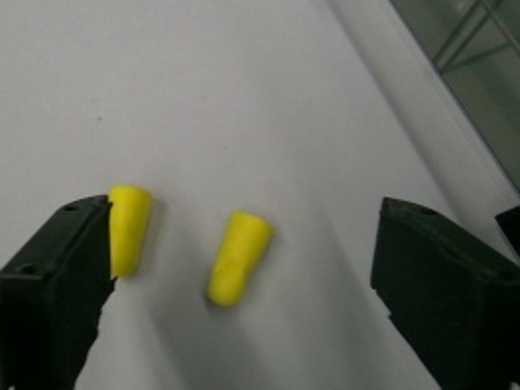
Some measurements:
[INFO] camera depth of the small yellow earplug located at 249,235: 11.2 centimetres.
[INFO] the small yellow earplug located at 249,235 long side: 2.5 centimetres.
